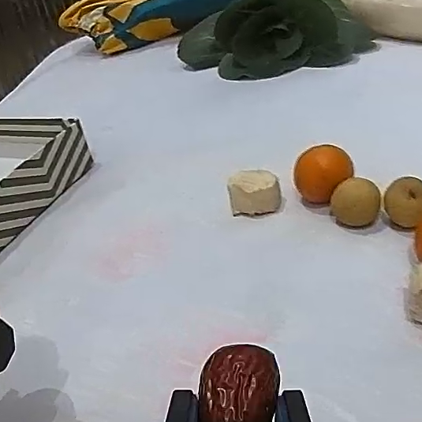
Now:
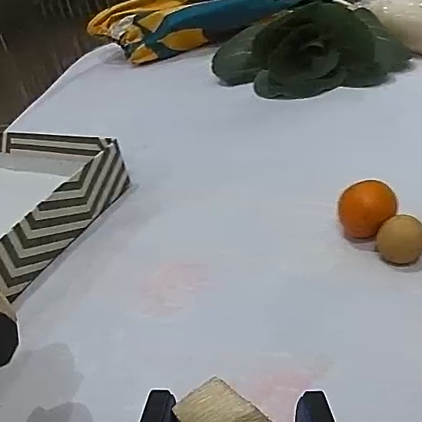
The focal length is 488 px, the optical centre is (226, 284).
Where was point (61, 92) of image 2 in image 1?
[33, 84]
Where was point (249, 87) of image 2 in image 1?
[214, 71]
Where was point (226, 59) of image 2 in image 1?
[191, 44]
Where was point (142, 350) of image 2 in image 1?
[96, 315]
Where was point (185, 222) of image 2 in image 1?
[144, 196]
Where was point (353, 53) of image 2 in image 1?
[316, 34]
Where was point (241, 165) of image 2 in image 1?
[202, 141]
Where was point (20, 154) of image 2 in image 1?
out of view
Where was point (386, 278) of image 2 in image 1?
[340, 240]
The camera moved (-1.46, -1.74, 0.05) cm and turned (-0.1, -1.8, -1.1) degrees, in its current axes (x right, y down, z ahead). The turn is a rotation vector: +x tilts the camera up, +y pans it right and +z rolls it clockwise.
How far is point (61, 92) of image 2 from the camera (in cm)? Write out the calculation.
In image 1: (33, 84)
Lens distortion: too large to triangulate
Depth by eye: about 50.9 cm
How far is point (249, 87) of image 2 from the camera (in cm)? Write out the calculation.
In image 1: (214, 71)
Lens distortion: too large to triangulate
Depth by eye: about 41.2 cm
